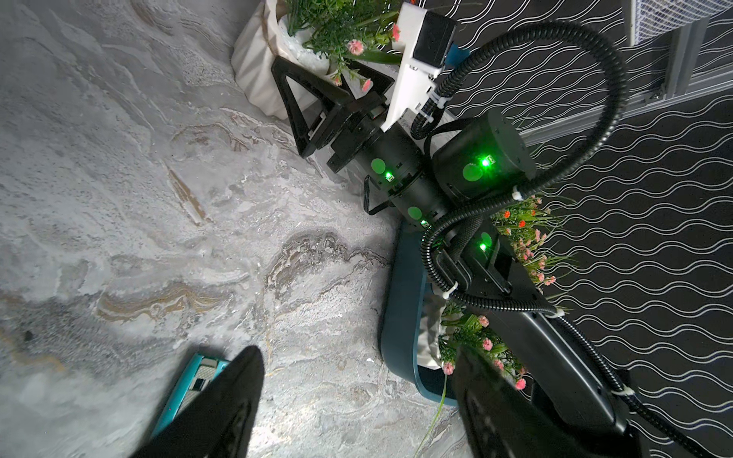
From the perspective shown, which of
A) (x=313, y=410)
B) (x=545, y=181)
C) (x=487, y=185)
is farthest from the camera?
(x=313, y=410)

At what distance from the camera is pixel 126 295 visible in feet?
0.61

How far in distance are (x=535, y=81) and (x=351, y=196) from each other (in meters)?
0.55

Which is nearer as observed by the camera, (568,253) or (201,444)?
(201,444)

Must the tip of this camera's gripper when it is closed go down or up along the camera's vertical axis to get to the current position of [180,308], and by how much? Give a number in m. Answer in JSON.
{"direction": "down", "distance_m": 0.020}

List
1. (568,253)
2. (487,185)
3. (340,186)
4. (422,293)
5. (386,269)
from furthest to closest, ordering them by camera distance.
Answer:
(568,253) → (386,269) → (340,186) → (422,293) → (487,185)

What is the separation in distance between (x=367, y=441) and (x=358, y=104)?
14.75 inches

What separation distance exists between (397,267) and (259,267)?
206mm

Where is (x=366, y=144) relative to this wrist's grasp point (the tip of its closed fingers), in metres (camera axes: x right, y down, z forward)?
(0.005, -0.112, 0.137)

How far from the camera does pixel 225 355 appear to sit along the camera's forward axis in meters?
0.23

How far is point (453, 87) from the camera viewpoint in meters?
0.20

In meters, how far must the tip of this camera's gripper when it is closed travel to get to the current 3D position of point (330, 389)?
0.25

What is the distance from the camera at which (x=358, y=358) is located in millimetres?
334

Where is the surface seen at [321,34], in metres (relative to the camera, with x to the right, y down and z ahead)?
(-0.035, -0.153, 0.230)

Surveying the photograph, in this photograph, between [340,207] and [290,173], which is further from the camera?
[340,207]

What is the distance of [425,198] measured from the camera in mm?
235

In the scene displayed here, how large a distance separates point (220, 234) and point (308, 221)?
96mm

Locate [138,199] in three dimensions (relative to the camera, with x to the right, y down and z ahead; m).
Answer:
(-0.173, -0.013, 0.199)

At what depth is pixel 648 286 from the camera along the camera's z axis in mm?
584

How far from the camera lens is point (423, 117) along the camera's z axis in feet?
0.71

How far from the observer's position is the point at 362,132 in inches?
8.69

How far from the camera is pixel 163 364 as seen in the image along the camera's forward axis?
197 millimetres

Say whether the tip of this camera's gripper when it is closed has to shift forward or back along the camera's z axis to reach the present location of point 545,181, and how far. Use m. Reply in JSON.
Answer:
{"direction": "forward", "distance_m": 0.069}

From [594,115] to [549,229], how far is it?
30.8 cm

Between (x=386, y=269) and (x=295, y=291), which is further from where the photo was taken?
(x=386, y=269)

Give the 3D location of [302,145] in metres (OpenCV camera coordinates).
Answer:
(-0.053, -0.060, 0.230)
